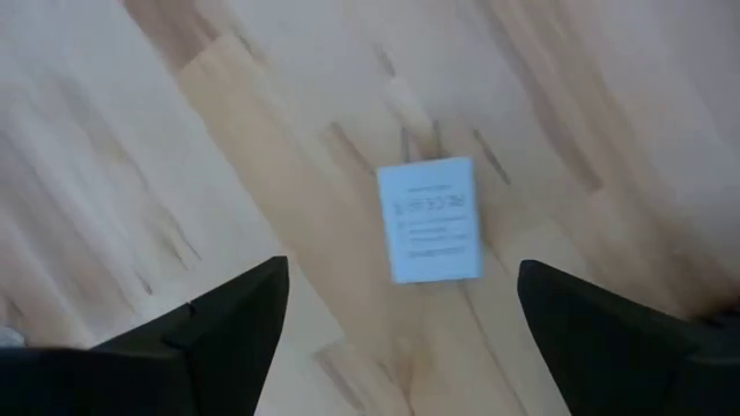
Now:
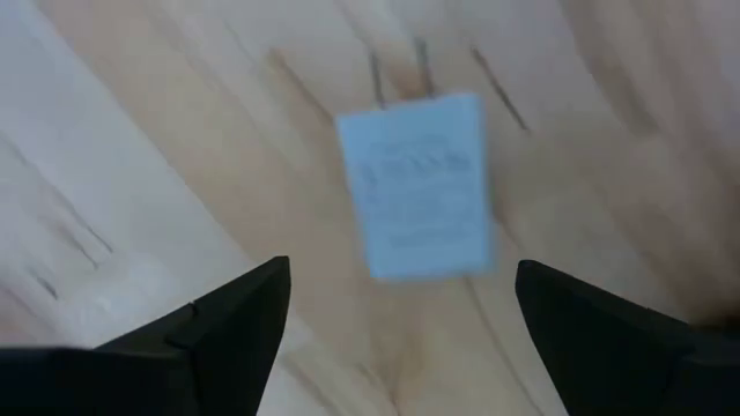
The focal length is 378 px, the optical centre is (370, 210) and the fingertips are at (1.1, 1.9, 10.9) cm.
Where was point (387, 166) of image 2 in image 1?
[410, 203]
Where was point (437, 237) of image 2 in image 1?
[442, 253]
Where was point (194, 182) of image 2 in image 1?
[268, 210]
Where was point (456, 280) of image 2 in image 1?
[457, 291]
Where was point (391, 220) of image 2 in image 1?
[411, 240]
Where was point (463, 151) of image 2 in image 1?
[462, 195]
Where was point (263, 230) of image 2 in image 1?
[314, 247]
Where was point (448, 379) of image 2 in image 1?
[450, 378]
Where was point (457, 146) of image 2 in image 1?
[458, 191]
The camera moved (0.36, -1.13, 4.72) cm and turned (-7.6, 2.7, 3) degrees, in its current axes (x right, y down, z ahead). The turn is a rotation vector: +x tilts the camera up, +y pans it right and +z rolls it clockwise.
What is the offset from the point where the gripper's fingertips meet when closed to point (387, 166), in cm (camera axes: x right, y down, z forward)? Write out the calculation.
Match in image 1: (410, 203)
Lens distortion: small
Without the rotation = (410, 203) rotated by (7.6, -2.7, -3) degrees = (391, 151)
Disparity in y = 151 - 166 = -15 px
Pixels from centre = 151 - 210 = -59 px
Depth = (focal length * move down - pixels from centre * move ahead) / disparity = (378 * (-1.13) - (-59) * 4.72) / (-15) = (-427.14 - (-278.48)) / (-15) = -148.66 / (-15) = 9.9 cm
Right of the camera = (x - centre x) * depth / focal length = (387 - 370) * 9.9 / 378 = 0.4 cm
Down from the camera = (y - centre y) * depth / focal length = (166 - 210) * 9.9 / 378 = -1.2 cm
Offset = (right, down, depth) - fingertips = (0.4, -1.2, 9.9) - (1.1, 1.9, 10.9) = (-0.7, -3.1, -1.0) cm
If I closed now, would that point be between the fingertips? no
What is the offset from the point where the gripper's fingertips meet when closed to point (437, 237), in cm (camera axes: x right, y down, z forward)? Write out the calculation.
Match in image 1: (442, 253)
Lens distortion: small
Without the rotation = (442, 253) rotated by (7.6, -2.7, -3) degrees = (424, 199)
Disparity in y = 199 - 237 = -38 px
Pixels from centre = 199 - 210 = -11 px
Depth = (focal length * move down - pixels from centre * move ahead) / disparity = (378 * (-1.13) - (-11) * 4.72) / (-38) = (-427.14 - (-51.92)) / (-38) = -375.22 / (-38) = 9.9 cm
Right of the camera = (x - centre x) * depth / focal length = (437 - 370) * 9.9 / 378 = 1.8 cm
Down from the camera = (y - centre y) * depth / focal length = (237 - 210) * 9.9 / 378 = 0.7 cm
Offset = (right, down, depth) - fingertips = (1.8, 0.7, 9.9) - (1.1, 1.9, 10.9) = (0.7, -1.2, -1.0) cm
If I closed now, would that point be between the fingertips? maybe
